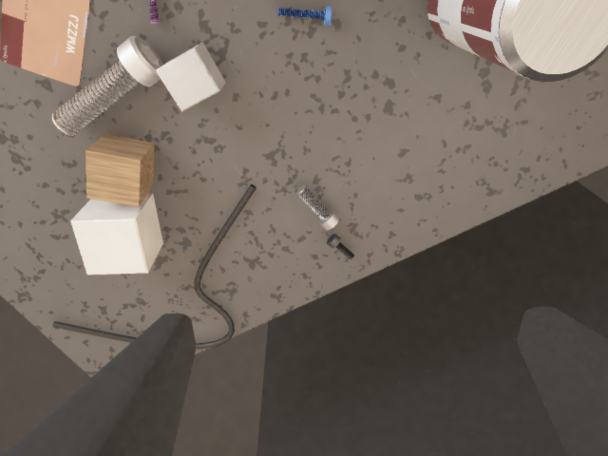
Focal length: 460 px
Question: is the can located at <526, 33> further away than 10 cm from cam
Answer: yes

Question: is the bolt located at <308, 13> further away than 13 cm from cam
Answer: yes

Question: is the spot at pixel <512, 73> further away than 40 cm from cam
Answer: no

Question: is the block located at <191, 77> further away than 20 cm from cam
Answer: yes

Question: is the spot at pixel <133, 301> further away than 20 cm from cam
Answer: yes

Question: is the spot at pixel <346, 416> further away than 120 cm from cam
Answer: no

